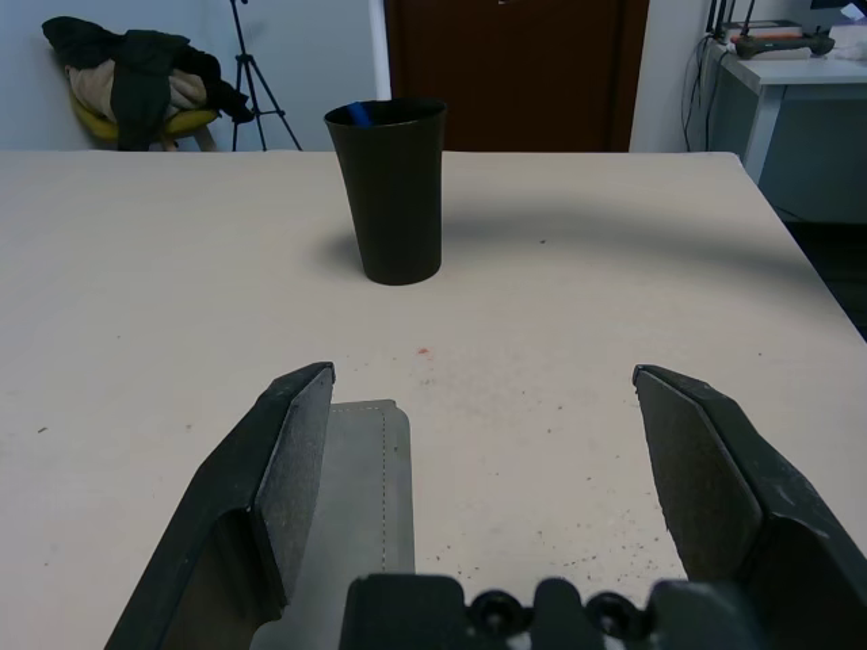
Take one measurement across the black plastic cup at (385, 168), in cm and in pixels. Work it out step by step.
Actual size ≈ 13.1 cm
Endpoints: (385, 102), (385, 283)
Apparent size = 283 - 102 = 181 px
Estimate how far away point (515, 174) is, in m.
0.57
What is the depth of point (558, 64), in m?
1.91
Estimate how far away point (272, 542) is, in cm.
7.9
